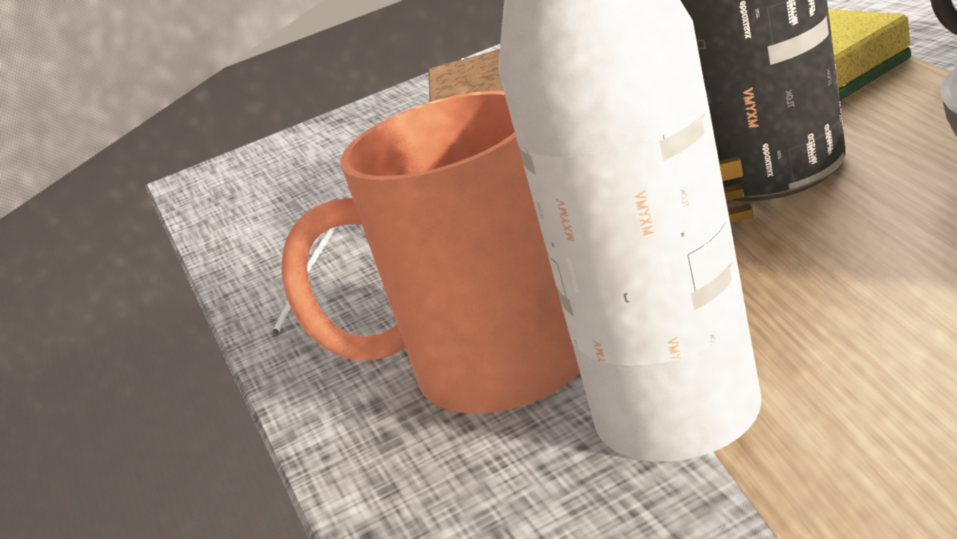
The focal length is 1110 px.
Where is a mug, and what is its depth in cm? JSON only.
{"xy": [446, 257], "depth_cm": 39.5}
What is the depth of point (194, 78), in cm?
469.2
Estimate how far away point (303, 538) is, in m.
1.847
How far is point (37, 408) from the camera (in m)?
2.515
